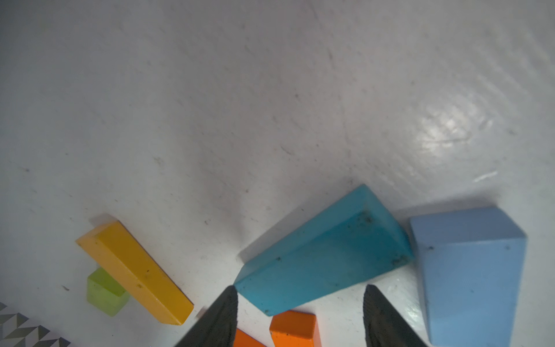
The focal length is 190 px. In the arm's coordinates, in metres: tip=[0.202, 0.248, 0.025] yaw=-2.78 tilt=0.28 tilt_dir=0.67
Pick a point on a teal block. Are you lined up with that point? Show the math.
Teal block: pixel (324, 249)
Going straight down, the gripper lands at: (298, 284)
Gap right in the picture ≈ 0.010 m
Gap up in the picture ≈ 0.027 m
Picture right, in the arm's axes = (cos(yaw), sin(yaw)) = (cos(-2.78), sin(-2.78)) = (-0.935, -0.354)
Picture up, in the arm's axes = (-sin(yaw), cos(yaw)) = (0.354, -0.935)
Move = gap right × picture right + gap up × picture up = 0.010 × (-0.935, -0.354) + 0.027 × (0.354, -0.935) = (0.000, -0.029) m
New position = tip + move = (0.202, 0.248) + (0.000, -0.029) = (0.202, 0.219) m
Length of the move = √(0.000² + (-0.029)²) = 0.029 m
Lined up (within 0.02 m)? 0.029 ≥ 0.02, so no
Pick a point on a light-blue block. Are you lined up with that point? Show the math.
Light-blue block: pixel (471, 270)
Going straight down, the gripper lands at: (298, 284)
Gap right in the picture ≈ 0.060 m
Gap up in the picture ≈ 0.033 m
Picture right, in the arm's axes = (cos(yaw), sin(yaw)) = (cos(-2.78), sin(-2.78)) = (-0.935, -0.354)
Picture up, in the arm's axes = (-sin(yaw), cos(yaw)) = (0.354, -0.935)
Move = gap right × picture right + gap up × picture up = 0.060 × (-0.935, -0.354) + 0.033 × (0.354, -0.935) = (-0.044, -0.052) m
New position = tip + move = (0.202, 0.248) + (-0.044, -0.052) = (0.158, 0.196) m
Length of the move = √((-0.044)² + (-0.052)²) = 0.068 m
Lined up (within 0.02 m)? 0.068 ≥ 0.02, so no
